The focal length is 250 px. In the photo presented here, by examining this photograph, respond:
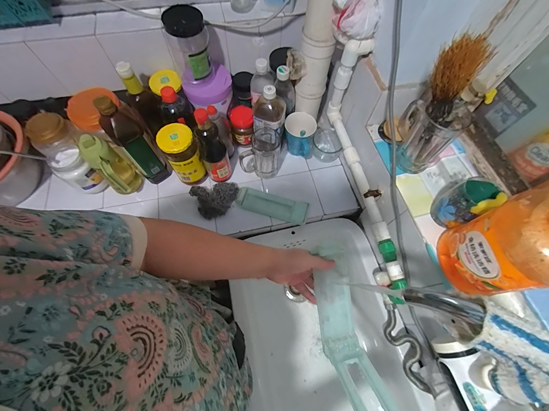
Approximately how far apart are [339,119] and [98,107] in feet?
1.82

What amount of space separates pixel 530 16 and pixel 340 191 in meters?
0.50

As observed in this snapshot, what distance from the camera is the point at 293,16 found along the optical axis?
24.75 inches

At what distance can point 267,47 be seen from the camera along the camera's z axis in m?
0.68

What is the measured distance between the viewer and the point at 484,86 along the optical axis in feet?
1.51

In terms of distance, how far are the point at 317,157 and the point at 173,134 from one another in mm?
412

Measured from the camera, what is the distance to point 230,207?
69.5 cm

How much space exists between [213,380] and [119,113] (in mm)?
529

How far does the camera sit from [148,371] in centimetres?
22.3

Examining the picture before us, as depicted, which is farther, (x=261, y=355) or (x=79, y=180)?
(x=261, y=355)

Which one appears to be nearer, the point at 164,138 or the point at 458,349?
the point at 458,349

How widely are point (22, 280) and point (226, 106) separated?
601 millimetres

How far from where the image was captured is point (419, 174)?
542 millimetres

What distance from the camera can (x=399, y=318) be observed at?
610 millimetres

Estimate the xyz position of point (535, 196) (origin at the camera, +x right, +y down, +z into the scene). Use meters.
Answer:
(0.328, -0.011, 0.311)

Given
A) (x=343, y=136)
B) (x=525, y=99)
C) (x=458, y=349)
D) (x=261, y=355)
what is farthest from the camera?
(x=261, y=355)

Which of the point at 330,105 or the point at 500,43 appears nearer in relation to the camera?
the point at 500,43

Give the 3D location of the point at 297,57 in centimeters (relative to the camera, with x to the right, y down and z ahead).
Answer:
(5.3, -34.5, 57.7)

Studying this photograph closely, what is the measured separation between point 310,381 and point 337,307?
38.2 cm

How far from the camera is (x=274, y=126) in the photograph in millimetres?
639

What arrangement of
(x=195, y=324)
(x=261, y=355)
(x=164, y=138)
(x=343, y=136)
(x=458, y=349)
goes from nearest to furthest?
(x=195, y=324) < (x=458, y=349) < (x=164, y=138) < (x=343, y=136) < (x=261, y=355)

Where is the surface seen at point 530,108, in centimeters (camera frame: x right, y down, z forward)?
(45.4, -17.2, 43.9)

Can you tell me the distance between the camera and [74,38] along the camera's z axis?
0.57m
